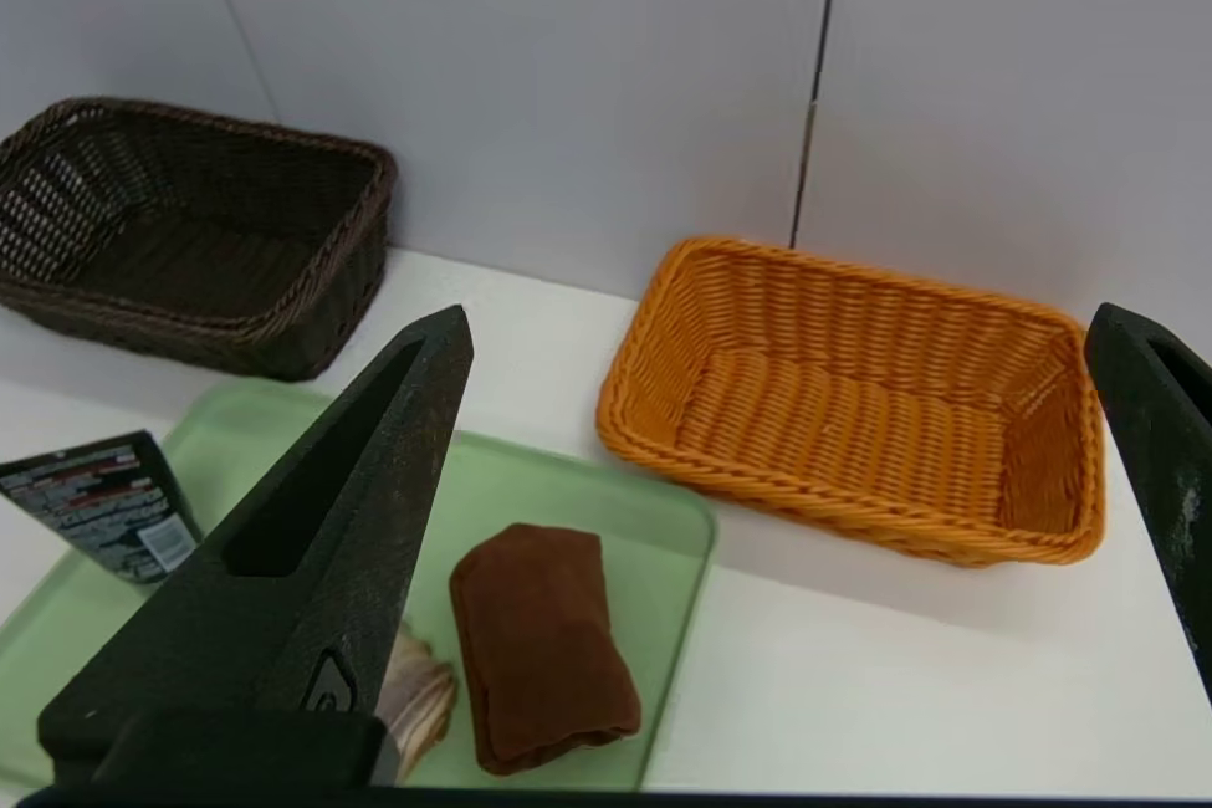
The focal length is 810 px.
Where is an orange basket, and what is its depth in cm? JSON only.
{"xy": [824, 499], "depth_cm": 44.8}
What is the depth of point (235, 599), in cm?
6.9
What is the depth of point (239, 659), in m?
0.06
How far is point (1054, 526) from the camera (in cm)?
46.6
